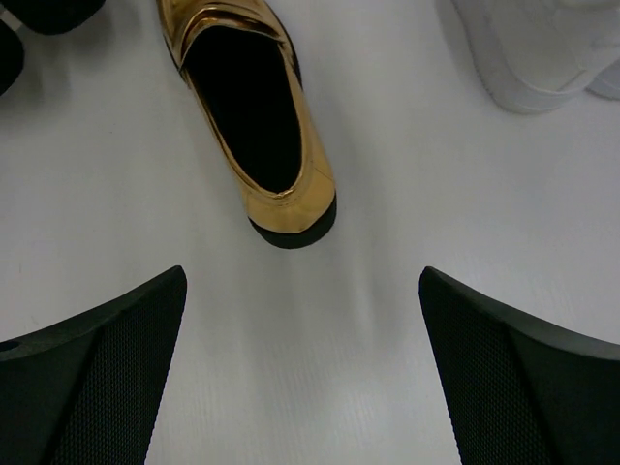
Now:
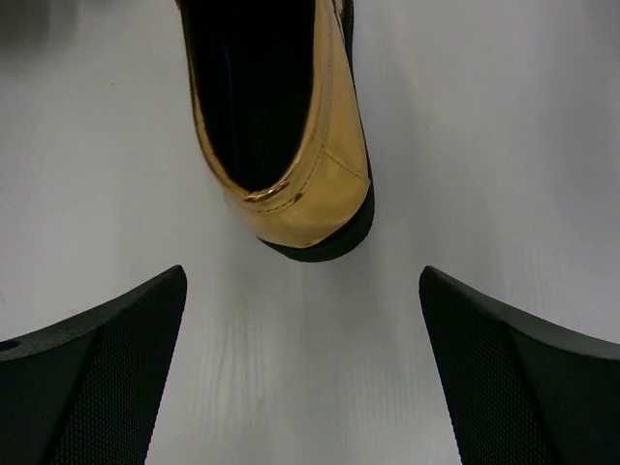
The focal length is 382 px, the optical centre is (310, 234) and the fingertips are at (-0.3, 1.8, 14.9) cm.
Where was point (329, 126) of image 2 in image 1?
[312, 149]
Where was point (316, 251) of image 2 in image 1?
[303, 235]
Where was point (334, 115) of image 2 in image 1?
[311, 144]
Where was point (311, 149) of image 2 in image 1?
[307, 164]
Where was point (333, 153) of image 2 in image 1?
[317, 166]
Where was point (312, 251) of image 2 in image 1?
[301, 235]
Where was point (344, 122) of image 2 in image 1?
[317, 146]
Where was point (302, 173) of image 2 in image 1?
[305, 179]
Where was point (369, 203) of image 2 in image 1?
[334, 200]
